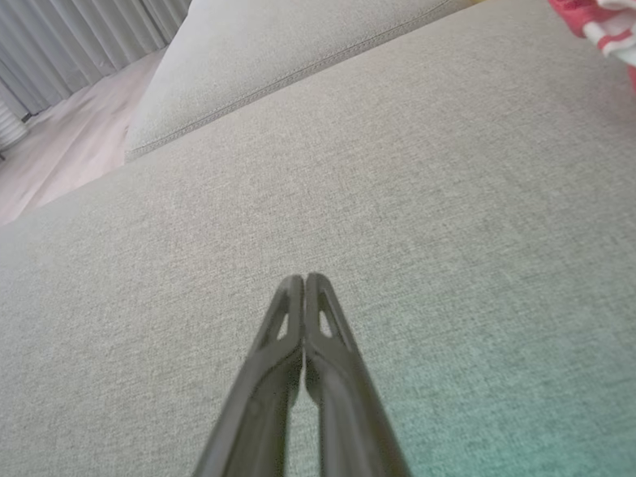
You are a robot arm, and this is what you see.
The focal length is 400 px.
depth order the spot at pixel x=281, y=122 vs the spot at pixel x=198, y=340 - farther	the spot at pixel x=281, y=122
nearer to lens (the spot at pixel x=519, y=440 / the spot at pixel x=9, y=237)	the spot at pixel x=519, y=440
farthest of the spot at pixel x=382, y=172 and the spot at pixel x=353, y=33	the spot at pixel x=353, y=33
